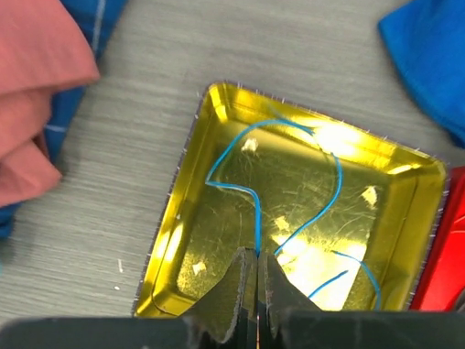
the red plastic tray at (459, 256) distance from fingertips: 211mm
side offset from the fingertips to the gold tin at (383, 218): right 97mm
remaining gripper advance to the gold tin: 95mm
